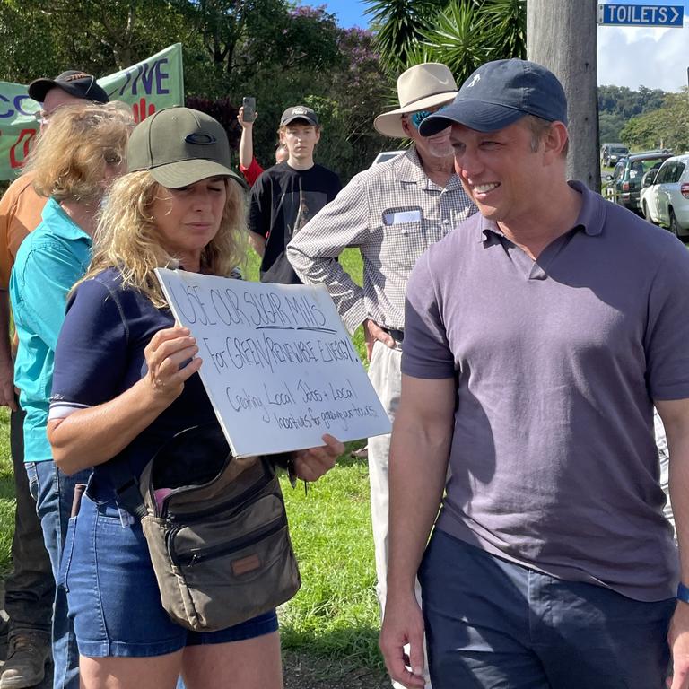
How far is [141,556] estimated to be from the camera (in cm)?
206

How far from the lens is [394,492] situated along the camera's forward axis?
2207 millimetres

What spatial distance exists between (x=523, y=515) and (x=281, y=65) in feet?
110

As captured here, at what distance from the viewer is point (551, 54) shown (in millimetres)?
3535

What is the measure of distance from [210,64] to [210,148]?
102ft

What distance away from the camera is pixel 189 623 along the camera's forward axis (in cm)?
198

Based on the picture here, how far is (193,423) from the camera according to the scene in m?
2.08

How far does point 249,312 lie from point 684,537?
1.07m

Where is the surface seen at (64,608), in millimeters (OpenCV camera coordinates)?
(-850, 801, 2824)

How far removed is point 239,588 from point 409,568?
1.28 feet

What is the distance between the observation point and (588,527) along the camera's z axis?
1.92 meters

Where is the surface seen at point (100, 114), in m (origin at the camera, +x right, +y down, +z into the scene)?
(-0.73, -0.68, 2.77)

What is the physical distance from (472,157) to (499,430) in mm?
593

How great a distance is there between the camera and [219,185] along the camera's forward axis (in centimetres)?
223

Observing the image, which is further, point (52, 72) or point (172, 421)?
point (52, 72)

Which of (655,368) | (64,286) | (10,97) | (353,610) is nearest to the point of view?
(655,368)

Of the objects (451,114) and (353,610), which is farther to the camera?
(353,610)

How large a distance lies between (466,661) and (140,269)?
112cm

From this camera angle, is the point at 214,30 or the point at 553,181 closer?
the point at 553,181

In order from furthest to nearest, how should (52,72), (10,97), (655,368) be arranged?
(52,72) > (10,97) > (655,368)

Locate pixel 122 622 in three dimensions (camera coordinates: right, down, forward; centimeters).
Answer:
(-48, 61, 203)

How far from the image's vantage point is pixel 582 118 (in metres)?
3.58

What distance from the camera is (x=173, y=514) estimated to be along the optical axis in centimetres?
199
